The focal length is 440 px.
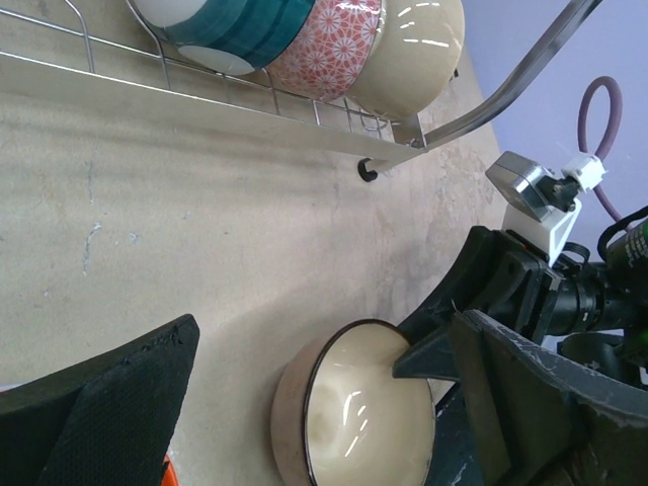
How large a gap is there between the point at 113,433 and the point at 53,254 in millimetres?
168

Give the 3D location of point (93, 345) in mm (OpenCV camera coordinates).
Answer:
(-119, 54, 233)

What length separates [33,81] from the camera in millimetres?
193

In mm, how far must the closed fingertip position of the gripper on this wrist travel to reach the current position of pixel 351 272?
237

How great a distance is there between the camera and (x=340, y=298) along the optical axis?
0.368 meters

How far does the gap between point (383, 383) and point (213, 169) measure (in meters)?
0.197

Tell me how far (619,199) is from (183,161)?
0.641m

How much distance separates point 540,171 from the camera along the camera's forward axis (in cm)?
27.1

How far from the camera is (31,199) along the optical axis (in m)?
0.229

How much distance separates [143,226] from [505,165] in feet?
0.772

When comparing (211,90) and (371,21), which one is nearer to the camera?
(371,21)

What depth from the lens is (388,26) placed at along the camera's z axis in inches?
11.42

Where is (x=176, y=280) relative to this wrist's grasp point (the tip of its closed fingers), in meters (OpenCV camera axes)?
(-0.093, -0.003, 0.124)

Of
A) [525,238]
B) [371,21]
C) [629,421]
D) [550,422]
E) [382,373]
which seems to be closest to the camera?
[629,421]

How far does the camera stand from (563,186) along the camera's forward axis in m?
0.267

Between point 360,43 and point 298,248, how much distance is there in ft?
0.520

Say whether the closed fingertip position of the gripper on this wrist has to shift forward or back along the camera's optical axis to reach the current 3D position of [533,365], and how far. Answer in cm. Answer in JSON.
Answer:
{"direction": "back", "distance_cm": 5.7}

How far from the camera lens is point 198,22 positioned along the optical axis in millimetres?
212

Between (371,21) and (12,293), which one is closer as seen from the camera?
(12,293)

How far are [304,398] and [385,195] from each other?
0.258m

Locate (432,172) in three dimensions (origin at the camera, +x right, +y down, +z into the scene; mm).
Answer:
(135, -87, 530)

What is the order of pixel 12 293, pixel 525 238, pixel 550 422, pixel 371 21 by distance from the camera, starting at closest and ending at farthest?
pixel 550 422 → pixel 12 293 → pixel 371 21 → pixel 525 238

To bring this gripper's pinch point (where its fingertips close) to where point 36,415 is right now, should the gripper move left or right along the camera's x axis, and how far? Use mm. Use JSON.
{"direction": "left", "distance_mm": 49}

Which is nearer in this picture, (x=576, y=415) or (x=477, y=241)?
(x=576, y=415)

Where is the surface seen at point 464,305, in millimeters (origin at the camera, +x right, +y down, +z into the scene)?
(105, 47, 319)

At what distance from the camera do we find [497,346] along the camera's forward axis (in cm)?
10.6

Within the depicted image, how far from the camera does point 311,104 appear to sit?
1.283 ft
